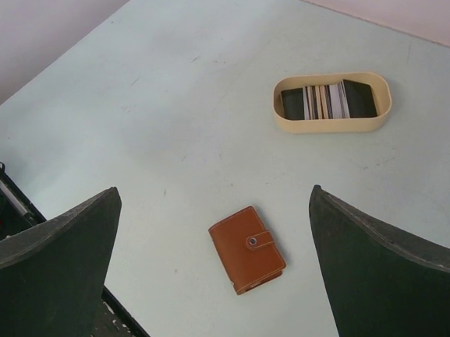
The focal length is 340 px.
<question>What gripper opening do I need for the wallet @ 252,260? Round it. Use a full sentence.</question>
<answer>The true width of the wallet @ 252,260 is 8 cm.</answer>
